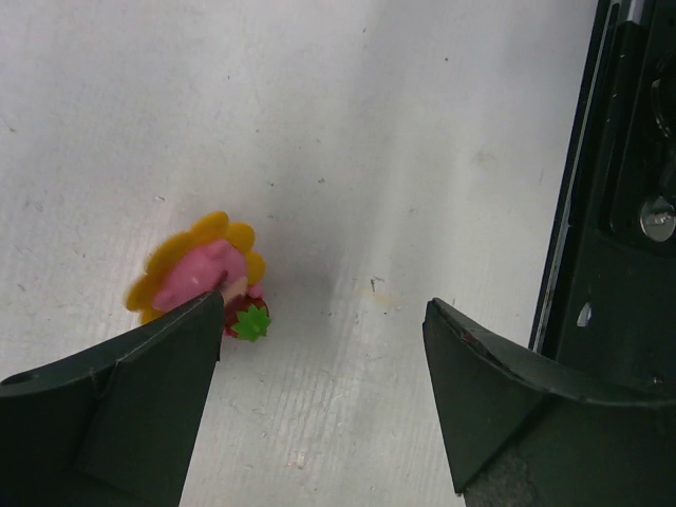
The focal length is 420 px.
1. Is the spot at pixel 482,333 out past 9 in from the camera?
No.
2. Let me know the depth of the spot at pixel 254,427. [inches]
About 8.2 in.
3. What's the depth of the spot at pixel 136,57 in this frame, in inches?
About 7.7 in.
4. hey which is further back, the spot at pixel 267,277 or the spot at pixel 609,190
The spot at pixel 609,190.
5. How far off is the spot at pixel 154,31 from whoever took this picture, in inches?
About 7.8 in.
